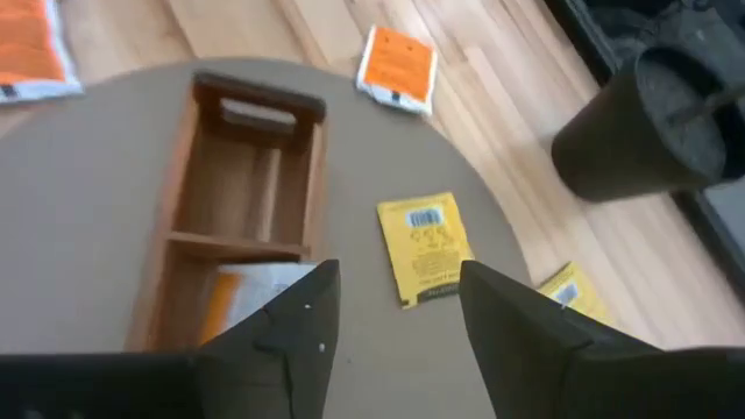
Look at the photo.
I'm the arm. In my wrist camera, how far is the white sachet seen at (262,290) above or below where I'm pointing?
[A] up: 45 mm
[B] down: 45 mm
B

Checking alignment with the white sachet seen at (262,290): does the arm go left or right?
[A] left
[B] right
A

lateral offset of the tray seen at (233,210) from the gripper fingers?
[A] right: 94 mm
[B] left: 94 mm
B

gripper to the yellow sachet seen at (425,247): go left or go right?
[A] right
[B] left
A

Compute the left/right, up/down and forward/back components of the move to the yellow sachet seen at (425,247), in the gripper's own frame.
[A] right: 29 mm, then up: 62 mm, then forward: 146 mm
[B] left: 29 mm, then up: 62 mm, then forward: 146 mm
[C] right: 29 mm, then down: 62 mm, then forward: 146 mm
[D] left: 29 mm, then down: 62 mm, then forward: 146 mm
C

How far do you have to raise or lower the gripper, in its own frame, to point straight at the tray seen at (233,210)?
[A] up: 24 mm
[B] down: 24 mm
B

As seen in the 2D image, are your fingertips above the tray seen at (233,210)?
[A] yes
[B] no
B

